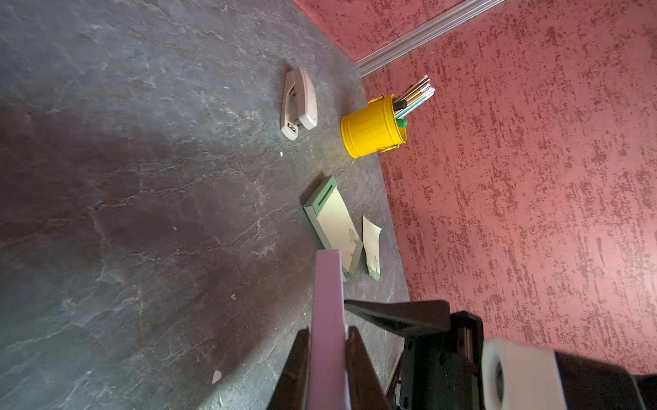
[request] Tell me the distance from the viewpoint to the point at x=498, y=215. Measure in inches.
[reply] About 25.4 in.
[request] Can you tell me whether the point at x=215, y=174 or the point at x=457, y=396 is closer to the camera?
[reply] The point at x=457, y=396.
[request] Am I right that the point at x=591, y=155 is closer to the camera than the point at x=87, y=399, or not? Write 1 for yes and 0 for no.
[reply] 0
[request] How far off is the point at x=421, y=353 from whoever took this picture in inches?
[reply] About 8.0 in.
[request] What depth would a depth sensor at the camera report for the point at x=151, y=294 in inches?
[reply] About 6.8 in.
[request] In the actual world, the point at x=498, y=215 is how far from the point at x=151, y=294 in inches?
[reply] About 29.5 in.
[request] From the point at x=421, y=353, how far is the point at x=87, y=399 in inches?
[reply] About 9.0 in.
[request] I'm wondering how far the point at x=457, y=396 is from the point at x=215, y=174. Measure in inches.
[reply] About 10.1 in.
